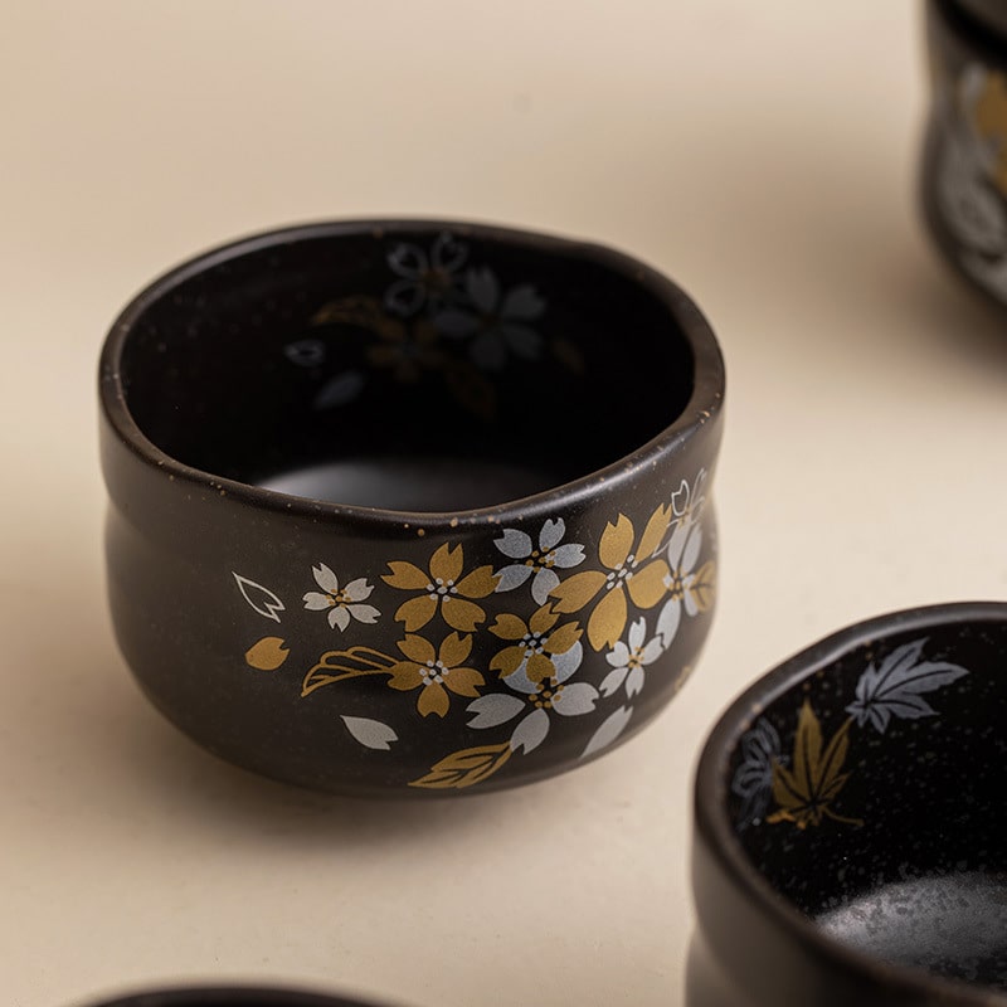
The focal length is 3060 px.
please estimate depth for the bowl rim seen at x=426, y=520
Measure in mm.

549 millimetres

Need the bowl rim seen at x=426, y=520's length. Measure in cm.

12.1 centimetres

